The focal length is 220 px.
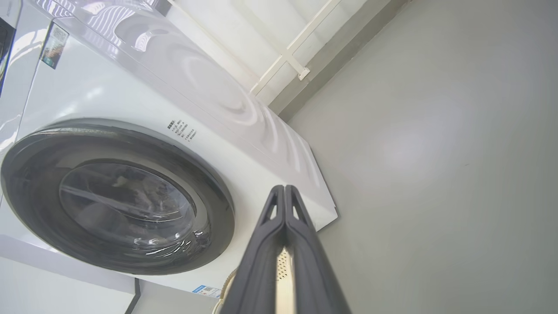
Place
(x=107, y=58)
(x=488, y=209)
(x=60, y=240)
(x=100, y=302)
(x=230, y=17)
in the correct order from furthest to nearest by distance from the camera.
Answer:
1. (x=100, y=302)
2. (x=230, y=17)
3. (x=60, y=240)
4. (x=488, y=209)
5. (x=107, y=58)

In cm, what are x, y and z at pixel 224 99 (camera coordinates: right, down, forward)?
(-13.7, -19.4, 55.1)

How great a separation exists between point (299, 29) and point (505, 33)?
0.884 metres

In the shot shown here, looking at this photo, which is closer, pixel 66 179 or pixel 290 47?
pixel 66 179

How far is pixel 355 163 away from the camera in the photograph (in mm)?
696

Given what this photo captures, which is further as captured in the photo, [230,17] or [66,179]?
[230,17]

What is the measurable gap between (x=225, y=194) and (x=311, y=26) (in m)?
1.065

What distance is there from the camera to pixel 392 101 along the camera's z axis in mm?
714

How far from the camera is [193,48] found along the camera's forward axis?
2.077ft

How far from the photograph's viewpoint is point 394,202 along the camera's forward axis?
1.737 ft

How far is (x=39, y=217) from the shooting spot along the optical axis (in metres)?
0.466

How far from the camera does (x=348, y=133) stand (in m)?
0.804

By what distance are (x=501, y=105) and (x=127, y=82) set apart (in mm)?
749

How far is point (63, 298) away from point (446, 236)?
219.9cm

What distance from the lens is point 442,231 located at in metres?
0.421

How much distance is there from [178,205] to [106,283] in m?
1.622

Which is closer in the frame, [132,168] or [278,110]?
[132,168]

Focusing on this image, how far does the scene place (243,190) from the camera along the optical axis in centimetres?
50.0

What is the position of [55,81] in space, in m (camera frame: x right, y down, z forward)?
(-0.357, -0.149, 0.327)

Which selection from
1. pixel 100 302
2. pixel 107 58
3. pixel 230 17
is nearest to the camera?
pixel 107 58

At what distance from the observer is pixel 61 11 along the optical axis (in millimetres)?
287

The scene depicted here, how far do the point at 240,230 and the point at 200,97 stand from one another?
35.0 centimetres

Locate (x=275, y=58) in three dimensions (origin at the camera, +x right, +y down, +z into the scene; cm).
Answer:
(-1.1, -65.7, 120.6)
